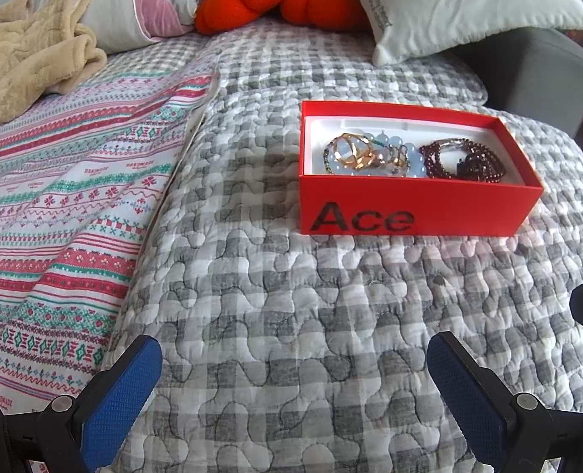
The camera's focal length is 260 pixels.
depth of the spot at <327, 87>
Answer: 38 cm
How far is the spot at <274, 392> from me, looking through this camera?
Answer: 16 cm
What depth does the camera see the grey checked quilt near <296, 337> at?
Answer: 18 cm
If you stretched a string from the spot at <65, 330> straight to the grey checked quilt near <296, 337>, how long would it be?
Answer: 23 cm
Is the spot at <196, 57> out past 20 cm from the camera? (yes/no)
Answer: yes
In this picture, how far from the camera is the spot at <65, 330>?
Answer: 23 cm
